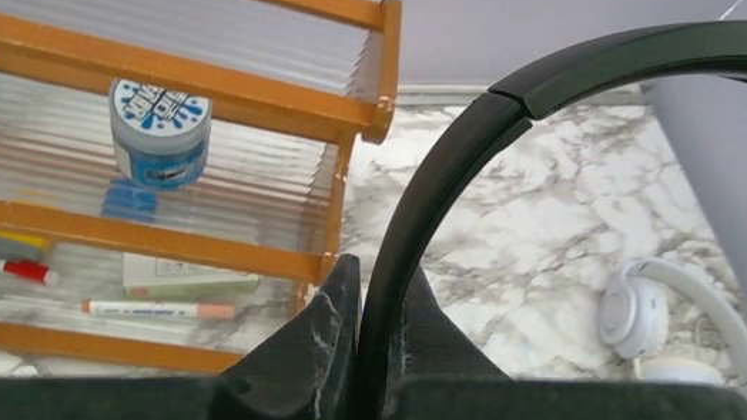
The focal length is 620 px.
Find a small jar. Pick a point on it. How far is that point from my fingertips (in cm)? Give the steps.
Where the fingertips would meet: pixel (381, 269), depth ≈ 14.9 cm
Small jar: pixel (158, 131), depth ≈ 39.3 cm
Ahead = object depth - fingertip depth = 39.3 - 14.9 = 24.4 cm
Right of the fingertips ≈ -15.4 cm
Down from the fingertips ≈ -5.7 cm
Straight-line distance = √(ahead² + right² + down²) = √(24.4² + (-15.4)² + (-5.7)²) = 29.4 cm
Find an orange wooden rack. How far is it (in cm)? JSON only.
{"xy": [231, 98], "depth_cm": 34.1}
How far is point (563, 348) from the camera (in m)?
0.67
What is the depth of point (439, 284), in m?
0.66
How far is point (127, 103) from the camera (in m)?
0.40
